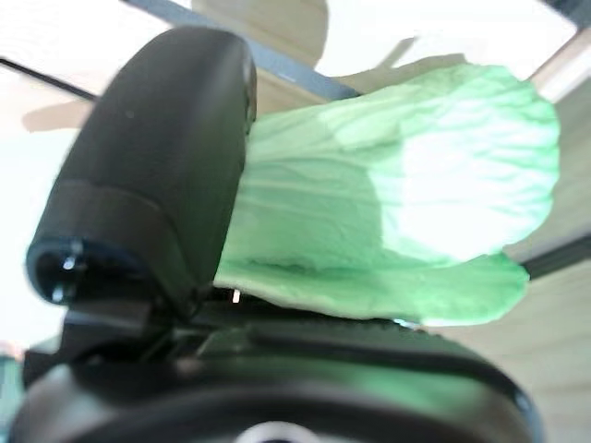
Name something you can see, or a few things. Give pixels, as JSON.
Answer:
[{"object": "leaves", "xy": [397, 212]}]

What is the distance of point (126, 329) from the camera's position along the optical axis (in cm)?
4.9

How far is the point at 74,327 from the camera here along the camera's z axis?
4.8 centimetres

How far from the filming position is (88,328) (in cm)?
4.8
